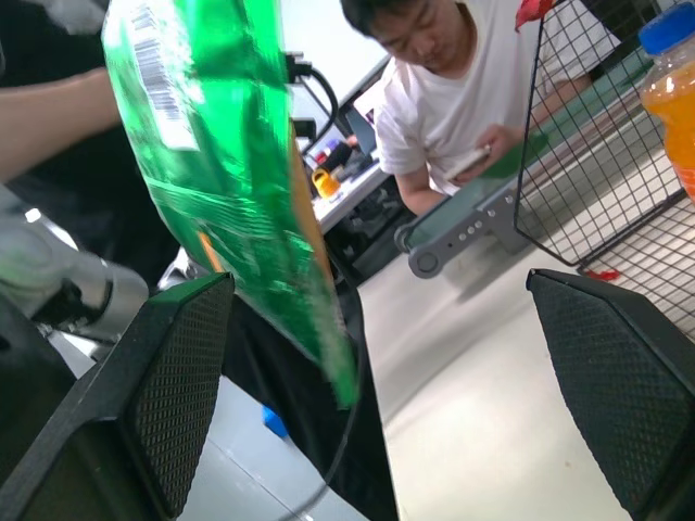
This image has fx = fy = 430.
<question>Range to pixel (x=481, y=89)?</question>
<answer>0.870m</answer>
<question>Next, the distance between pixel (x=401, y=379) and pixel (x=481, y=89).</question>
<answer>0.672m</answer>
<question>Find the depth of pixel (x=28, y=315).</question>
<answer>0.297m</answer>
